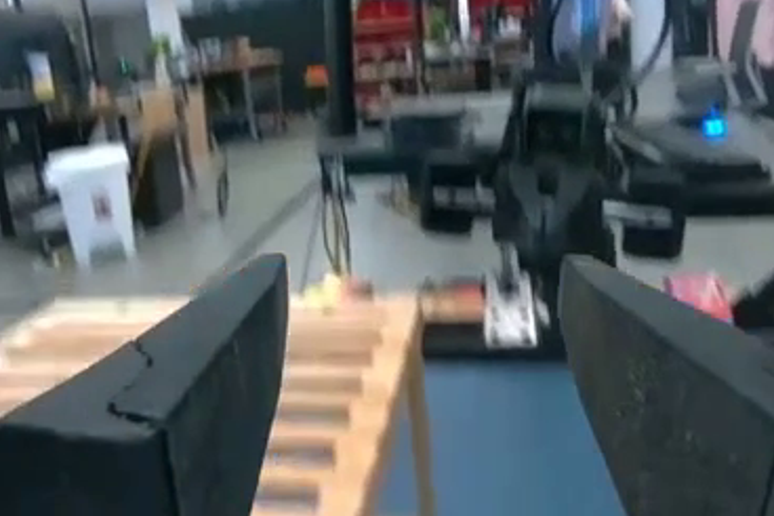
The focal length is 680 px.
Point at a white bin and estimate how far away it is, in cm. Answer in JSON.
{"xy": [89, 169], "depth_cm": 370.0}
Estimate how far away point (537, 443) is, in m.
0.537
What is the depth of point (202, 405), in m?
0.068
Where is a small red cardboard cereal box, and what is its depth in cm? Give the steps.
Location: (701, 283)
Endpoints: (674, 275), (728, 303)
Size in the image = √((728 - 674)² + (303 - 275)²) = 61 px
Physical size ≈ 4.4 cm
Distance from the camera = focal length · physical size / size in the image = 680 · 4.4 / 61 = 49.0 cm
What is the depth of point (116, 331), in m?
0.412
